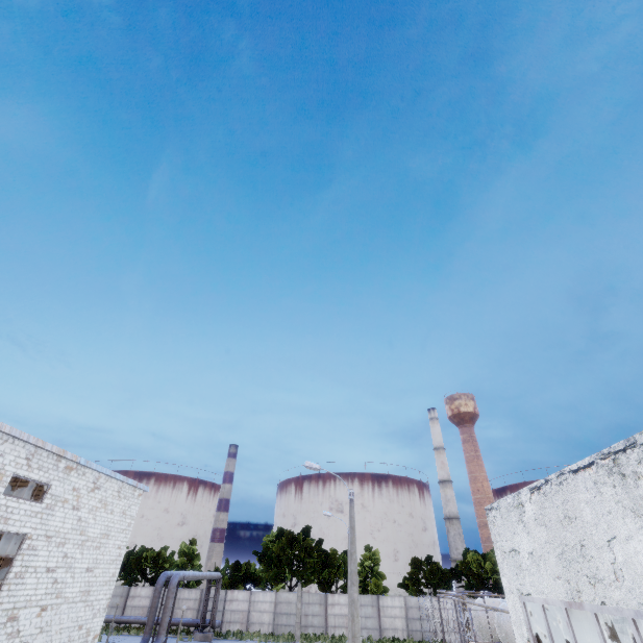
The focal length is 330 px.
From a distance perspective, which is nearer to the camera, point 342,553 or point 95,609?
point 95,609

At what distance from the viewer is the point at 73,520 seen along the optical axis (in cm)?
2141

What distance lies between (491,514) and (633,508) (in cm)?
754

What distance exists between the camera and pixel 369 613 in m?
36.3

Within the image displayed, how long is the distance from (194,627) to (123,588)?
9.88 m

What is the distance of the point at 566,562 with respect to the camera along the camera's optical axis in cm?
873

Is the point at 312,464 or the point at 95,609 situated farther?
the point at 95,609

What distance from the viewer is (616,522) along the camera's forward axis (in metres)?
7.12

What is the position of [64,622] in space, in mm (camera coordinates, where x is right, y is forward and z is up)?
(-16125, 20465, -18927)

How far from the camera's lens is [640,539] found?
6550 mm

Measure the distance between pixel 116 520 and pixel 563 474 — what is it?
30030 mm

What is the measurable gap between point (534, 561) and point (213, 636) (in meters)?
36.4

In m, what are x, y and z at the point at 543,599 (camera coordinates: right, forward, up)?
(6.57, 9.81, -8.28)

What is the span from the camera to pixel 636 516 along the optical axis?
6637 mm

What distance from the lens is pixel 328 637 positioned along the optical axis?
3468 cm

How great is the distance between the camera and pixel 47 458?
19.6 metres

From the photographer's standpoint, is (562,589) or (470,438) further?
(470,438)

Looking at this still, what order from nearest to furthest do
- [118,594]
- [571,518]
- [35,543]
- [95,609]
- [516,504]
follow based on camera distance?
1. [571,518]
2. [516,504]
3. [35,543]
4. [95,609]
5. [118,594]

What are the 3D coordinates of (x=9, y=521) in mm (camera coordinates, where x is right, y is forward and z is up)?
(-16464, 17317, -10628)

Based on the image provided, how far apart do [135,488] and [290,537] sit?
2095 cm

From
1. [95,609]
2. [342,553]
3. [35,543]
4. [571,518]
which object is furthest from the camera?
[342,553]

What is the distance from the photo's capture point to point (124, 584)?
138 ft

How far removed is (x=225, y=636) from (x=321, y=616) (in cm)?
1026
